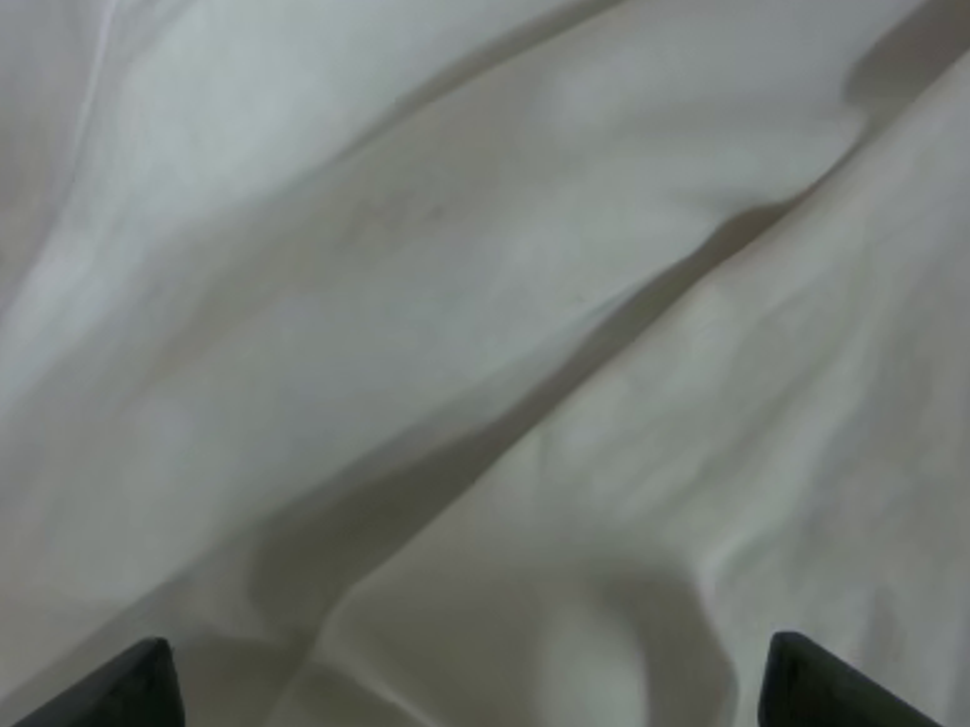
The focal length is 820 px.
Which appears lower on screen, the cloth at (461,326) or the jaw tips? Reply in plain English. In the shot, the jaw tips appear lower than the cloth at (461,326).
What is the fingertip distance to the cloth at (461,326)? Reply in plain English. 5.2 centimetres from the fingertips.
